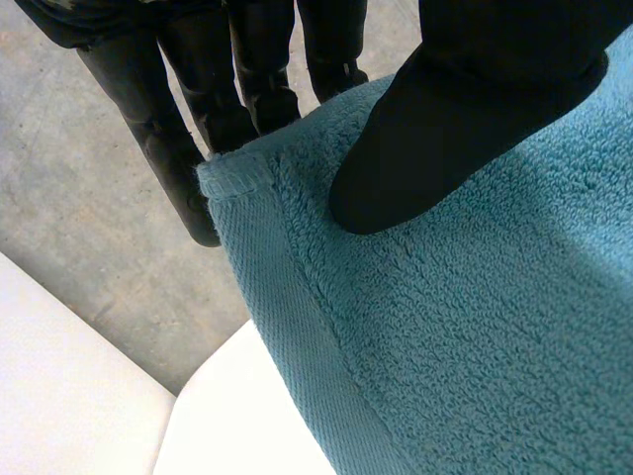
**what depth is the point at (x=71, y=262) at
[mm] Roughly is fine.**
466

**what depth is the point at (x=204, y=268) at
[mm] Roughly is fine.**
495

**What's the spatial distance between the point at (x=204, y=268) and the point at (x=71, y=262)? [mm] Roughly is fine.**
156

